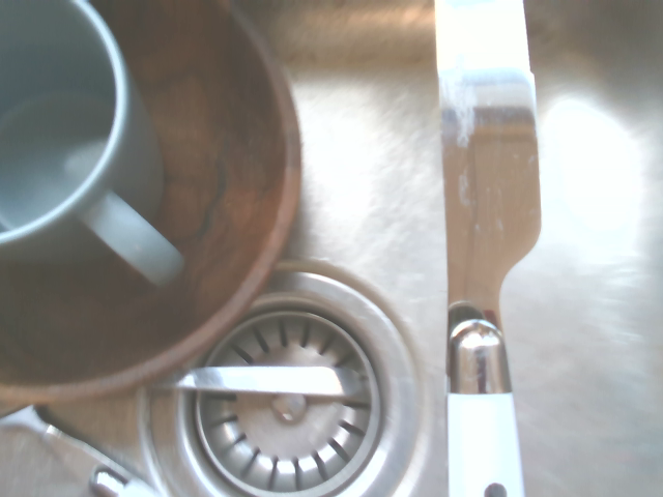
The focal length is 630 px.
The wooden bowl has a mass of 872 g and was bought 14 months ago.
Question: From the camera's point of view, is the drain strainer @ (286, 399) more than 0.2 meters away? (Y/N)
Answer: Y.

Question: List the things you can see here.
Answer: A mug, a wooden bowl, a knife with a white handle, a sink drain strainer, and part of another metal utensil are in a metal sink.

Question: how far is the point at (530, 439) from the drain strainer @ (286, 399) in real life
Measure in m. Leave out the unit.
Answer: 0.105

Question: What's the depth of the point at (209, 237) in this frame? Measure in m. Leave out the unit.
Answer: 0.274

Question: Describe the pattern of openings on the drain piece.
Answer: It has narrow slots arranged in a ring, radiating outward from the middle.

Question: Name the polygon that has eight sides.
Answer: An octagon.

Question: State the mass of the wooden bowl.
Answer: The wooden bowl has a mass of 872 g.

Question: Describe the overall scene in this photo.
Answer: The photo looks down into a metal sink holding some dishes and cutlery. A pale mug sits in a brown wooden bowl on the left, partly beside a round drain strainer, and a knife with a white handle lies on the right. The light is bright and washes out parts of the metal.

